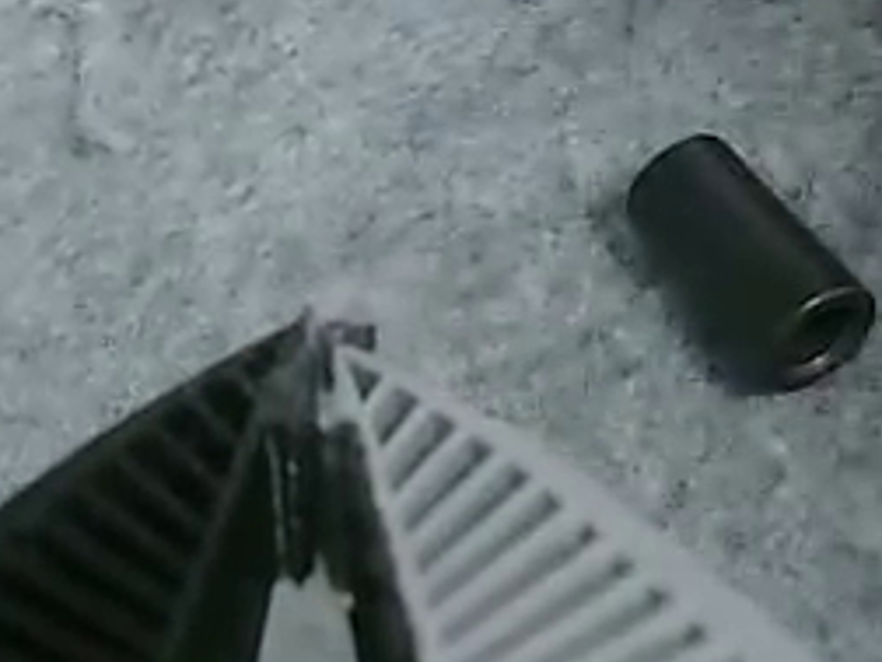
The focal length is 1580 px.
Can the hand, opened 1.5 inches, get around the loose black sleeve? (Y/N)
Y.
